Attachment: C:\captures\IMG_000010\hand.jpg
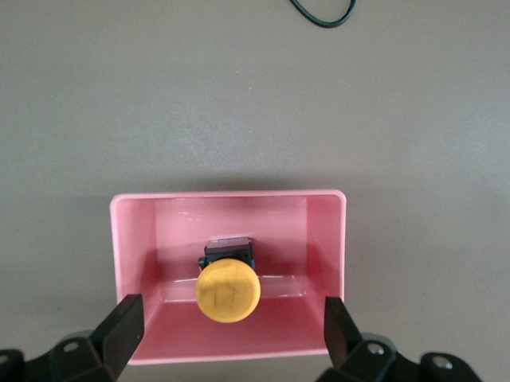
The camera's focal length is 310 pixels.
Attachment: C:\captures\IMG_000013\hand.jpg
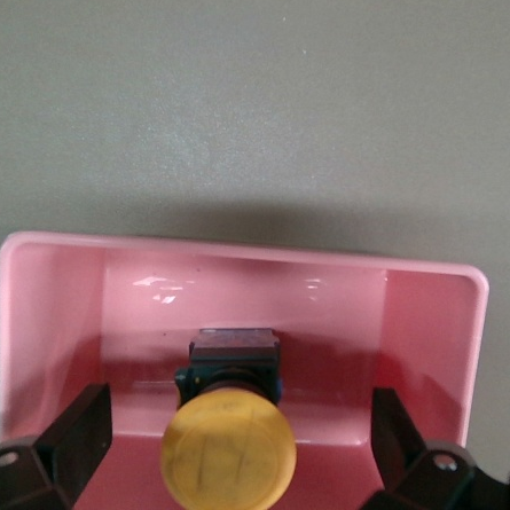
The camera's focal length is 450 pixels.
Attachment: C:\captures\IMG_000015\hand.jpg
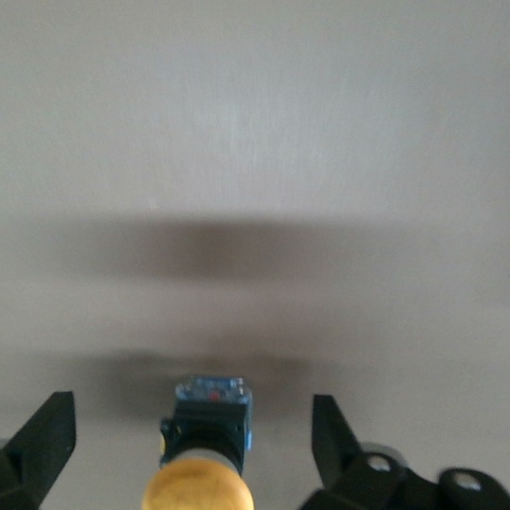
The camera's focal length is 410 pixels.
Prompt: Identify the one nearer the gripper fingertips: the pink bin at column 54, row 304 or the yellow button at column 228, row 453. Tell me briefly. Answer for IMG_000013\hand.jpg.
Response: The yellow button is closer.

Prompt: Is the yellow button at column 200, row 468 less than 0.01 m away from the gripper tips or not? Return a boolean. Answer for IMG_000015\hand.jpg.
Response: False

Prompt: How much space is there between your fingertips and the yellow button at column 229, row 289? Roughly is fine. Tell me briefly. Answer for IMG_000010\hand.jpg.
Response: The gap is 0.02 m.

